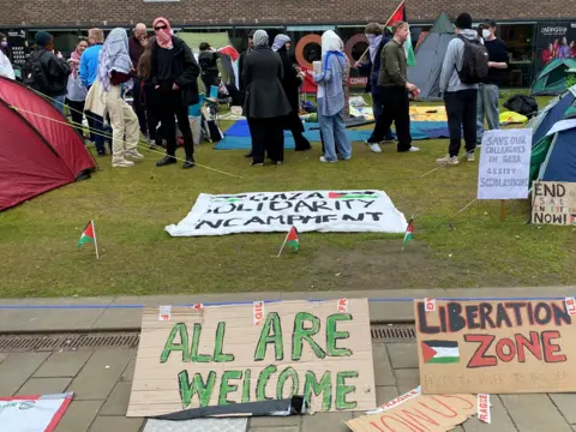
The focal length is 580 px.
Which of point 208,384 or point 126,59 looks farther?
point 126,59

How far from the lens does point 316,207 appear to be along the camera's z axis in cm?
604

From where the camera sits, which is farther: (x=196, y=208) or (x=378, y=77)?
(x=378, y=77)

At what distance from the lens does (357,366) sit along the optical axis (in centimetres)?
316

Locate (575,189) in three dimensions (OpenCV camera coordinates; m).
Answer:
(2.69, -0.25, 5.32)

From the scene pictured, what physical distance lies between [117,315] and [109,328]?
0.15m

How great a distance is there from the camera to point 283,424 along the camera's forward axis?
9.55 feet

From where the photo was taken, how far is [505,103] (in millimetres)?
12934

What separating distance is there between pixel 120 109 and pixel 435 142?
5.20 m

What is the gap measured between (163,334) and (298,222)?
258 centimetres

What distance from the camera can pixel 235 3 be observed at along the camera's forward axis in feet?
63.9

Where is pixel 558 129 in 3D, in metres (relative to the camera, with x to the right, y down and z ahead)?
(2.67, -0.86, 5.62)

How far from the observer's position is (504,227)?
544 centimetres

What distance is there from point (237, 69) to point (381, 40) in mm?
6809

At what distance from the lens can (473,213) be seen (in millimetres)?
5959

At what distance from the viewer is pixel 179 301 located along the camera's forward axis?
4155mm

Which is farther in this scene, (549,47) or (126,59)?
(549,47)

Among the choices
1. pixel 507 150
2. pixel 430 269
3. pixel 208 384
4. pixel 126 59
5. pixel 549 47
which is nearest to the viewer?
pixel 208 384

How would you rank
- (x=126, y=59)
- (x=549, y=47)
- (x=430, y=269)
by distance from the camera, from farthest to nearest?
(x=549, y=47) > (x=126, y=59) > (x=430, y=269)

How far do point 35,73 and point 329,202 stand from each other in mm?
6041

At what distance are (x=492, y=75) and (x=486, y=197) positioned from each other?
13.2ft

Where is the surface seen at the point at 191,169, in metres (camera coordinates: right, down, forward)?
(-1.38, -0.66, 8.44)

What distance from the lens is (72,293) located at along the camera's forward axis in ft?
14.6
